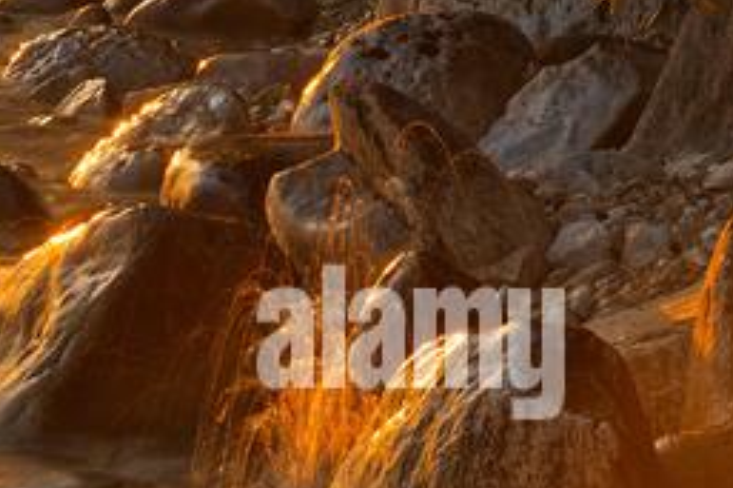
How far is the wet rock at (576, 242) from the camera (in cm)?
1102.3
